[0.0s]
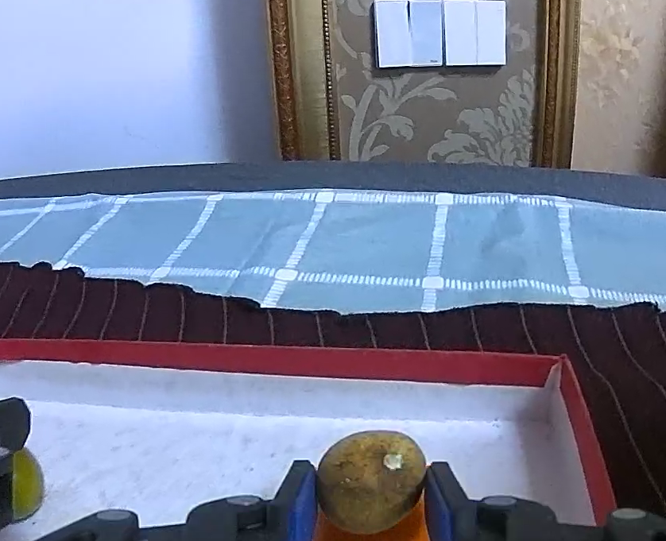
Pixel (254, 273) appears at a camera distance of 38 cm.
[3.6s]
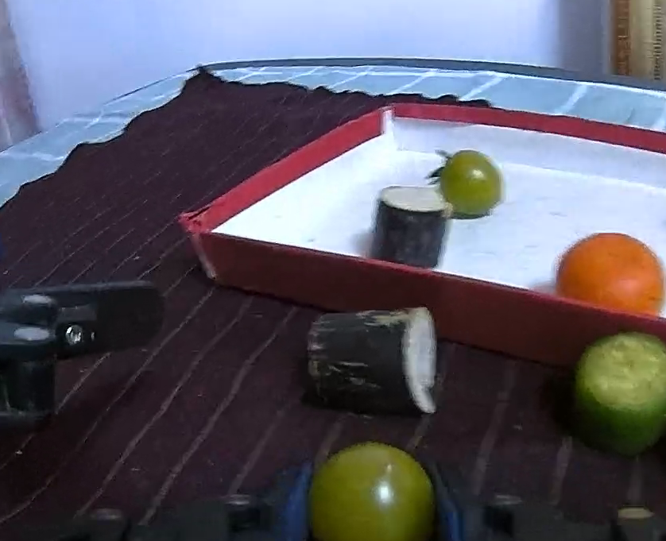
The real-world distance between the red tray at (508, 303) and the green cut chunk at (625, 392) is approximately 5 cm.
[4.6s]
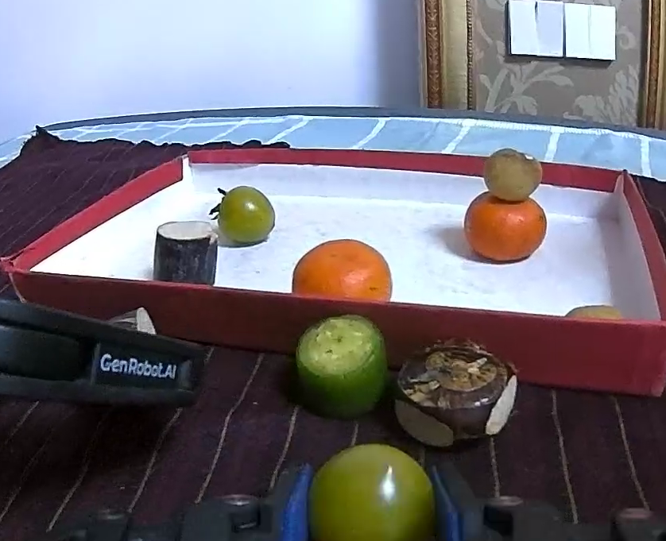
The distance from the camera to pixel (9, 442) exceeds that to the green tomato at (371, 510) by 9 cm.
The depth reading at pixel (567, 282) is 28 cm.
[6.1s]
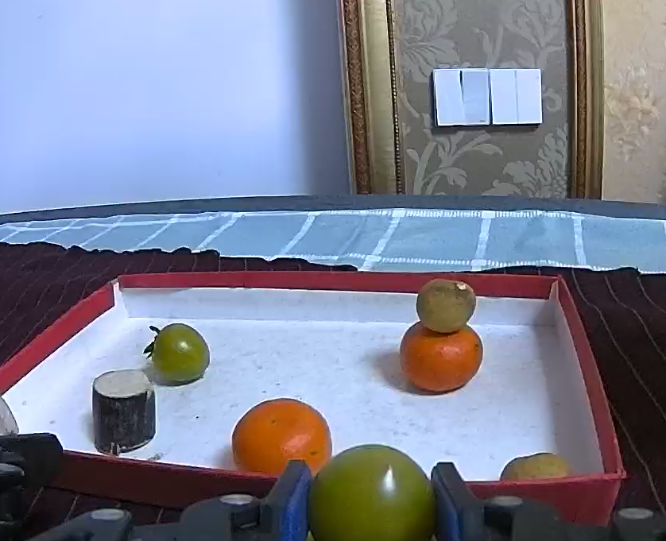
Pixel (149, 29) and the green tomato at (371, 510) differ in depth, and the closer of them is the green tomato at (371, 510).
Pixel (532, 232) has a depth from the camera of 53 cm.
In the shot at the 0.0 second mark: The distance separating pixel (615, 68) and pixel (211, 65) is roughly 60 cm.
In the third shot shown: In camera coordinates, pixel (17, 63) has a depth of 105 cm.
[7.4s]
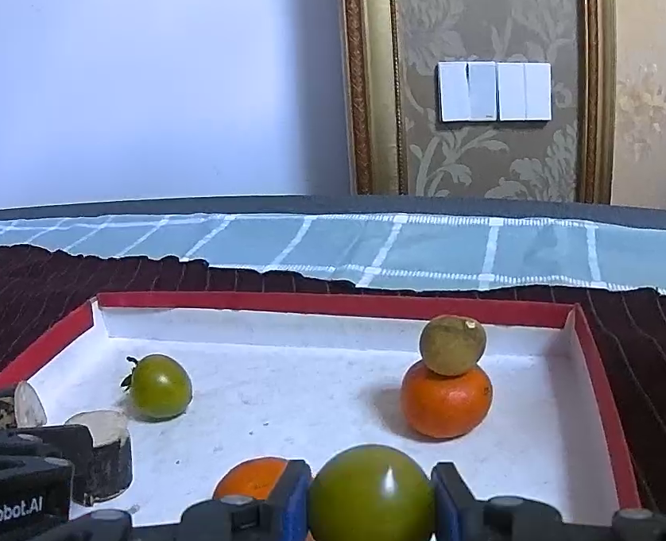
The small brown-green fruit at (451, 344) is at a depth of 26 cm.
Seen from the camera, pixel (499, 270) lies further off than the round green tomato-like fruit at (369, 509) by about 35 cm.
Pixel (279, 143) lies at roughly 97 cm from the camera.
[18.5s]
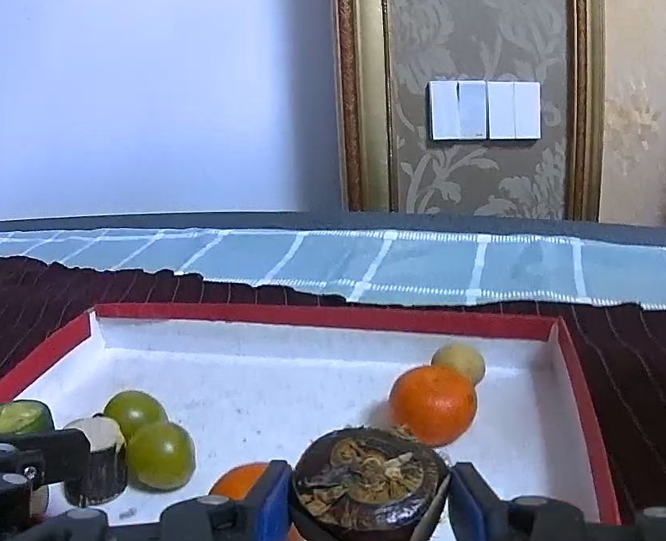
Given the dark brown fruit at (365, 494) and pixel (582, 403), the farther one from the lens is pixel (582, 403).
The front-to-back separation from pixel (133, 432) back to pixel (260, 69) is 66 cm.
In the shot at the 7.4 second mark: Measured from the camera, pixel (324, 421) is 30 cm away.
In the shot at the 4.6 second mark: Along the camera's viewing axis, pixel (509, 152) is 29 cm out.
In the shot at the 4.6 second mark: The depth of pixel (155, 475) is 19 cm.
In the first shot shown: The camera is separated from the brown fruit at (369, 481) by 13 cm.
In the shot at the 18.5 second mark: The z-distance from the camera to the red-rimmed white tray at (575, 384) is 28 cm.
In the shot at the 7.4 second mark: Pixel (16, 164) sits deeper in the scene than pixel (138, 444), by 69 cm.
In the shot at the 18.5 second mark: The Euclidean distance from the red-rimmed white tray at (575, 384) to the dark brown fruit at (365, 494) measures 20 cm.
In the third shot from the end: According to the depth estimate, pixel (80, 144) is 101 cm from the camera.
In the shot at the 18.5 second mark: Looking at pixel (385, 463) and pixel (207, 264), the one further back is pixel (207, 264).
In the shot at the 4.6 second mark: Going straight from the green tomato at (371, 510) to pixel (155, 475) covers 10 cm.
